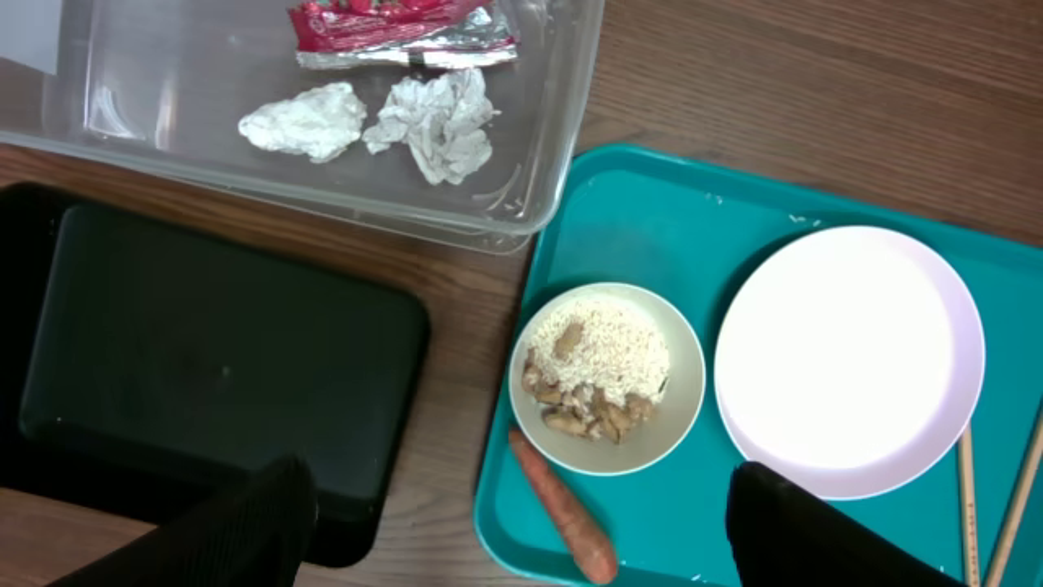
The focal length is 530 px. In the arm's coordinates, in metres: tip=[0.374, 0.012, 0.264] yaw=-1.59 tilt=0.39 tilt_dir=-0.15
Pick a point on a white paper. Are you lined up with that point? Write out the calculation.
White paper: pixel (38, 46)
Spot straight below the gripper: (500, 315)
Gap right in the image ≈ -0.268 m
Gap up in the image ≈ 0.159 m
Image right, in the arm's axes = (cos(yaw), sin(yaw)) = (cos(-1.59), sin(-1.59)) = (-0.019, -1.000)
Image up, in the arm's axes = (-sin(yaw), cos(yaw)) = (1.000, -0.019)
Move = gap right * image right + gap up * image up = -0.268 * (-0.019, -1.000) + 0.159 * (1.000, -0.019) = (0.164, 0.265) m
New position = tip + move = (0.374, 0.012) + (0.164, 0.265) = (0.538, 0.277) m
Length of the move = sqrt(0.164^2 + 0.265^2) = 0.312 m
Lined up (within 0.02 m)? 0.312 >= 0.02, so no
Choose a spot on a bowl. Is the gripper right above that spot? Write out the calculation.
Bowl: pixel (595, 457)
Spot straight below the gripper: (500, 315)
Gap right in the image ≈ 0.061 m
Gap up in the image ≈ -0.088 m
Image right, in the arm's axes = (cos(yaw), sin(yaw)) = (cos(-1.59), sin(-1.59)) = (-0.019, -1.000)
Image up, in the arm's axes = (-sin(yaw), cos(yaw)) = (1.000, -0.019)
Move = gap right * image right + gap up * image up = 0.061 * (-0.019, -1.000) + (-0.088) * (1.000, -0.019) = (-0.089, -0.059) m
New position = tip + move = (0.374, 0.012) + (-0.089, -0.059) = (0.285, -0.047) m
Length of the move = sqrt((-0.089)^2 + (-0.059)^2) = 0.107 m
Lined up (within 0.02 m)? 0.107 >= 0.02, so no
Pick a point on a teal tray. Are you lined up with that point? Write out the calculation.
Teal tray: pixel (668, 225)
Spot straight below the gripper: (500, 315)
Gap right in the image ≈ 0.114 m
Gap up in the image ≈ 0.062 m
Image right, in the arm's axes = (cos(yaw), sin(yaw)) = (cos(-1.59), sin(-1.59)) = (-0.019, -1.000)
Image up, in the arm's axes = (-sin(yaw), cos(yaw)) = (1.000, -0.019)
Move = gap right * image right + gap up * image up = 0.114 * (-0.019, -1.000) + 0.062 * (1.000, -0.019) = (0.060, -0.115) m
New position = tip + move = (0.374, 0.012) + (0.060, -0.115) = (0.434, -0.103) m
Length of the move = sqrt(0.060^2 + (-0.115)^2) = 0.130 m
Lined up (within 0.02 m)? 0.130 >= 0.02, so no
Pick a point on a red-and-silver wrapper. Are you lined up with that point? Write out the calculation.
Red-and-silver wrapper: pixel (429, 33)
Spot straight below the gripper: (500, 315)
Gap right in the image ≈ -0.043 m
Gap up in the image ≈ 0.169 m
Image right, in the arm's axes = (cos(yaw), sin(yaw)) = (cos(-1.59), sin(-1.59)) = (-0.019, -1.000)
Image up, in the arm's axes = (-sin(yaw), cos(yaw)) = (1.000, -0.019)
Move = gap right * image right + gap up * image up = -0.043 * (-0.019, -1.000) + 0.169 * (1.000, -0.019) = (0.170, 0.040) m
New position = tip + move = (0.374, 0.012) + (0.170, 0.040) = (0.544, 0.052) m
Length of the move = sqrt(0.170^2 + 0.040^2) = 0.175 m
Lined up (within 0.02 m)? 0.175 >= 0.02, so no
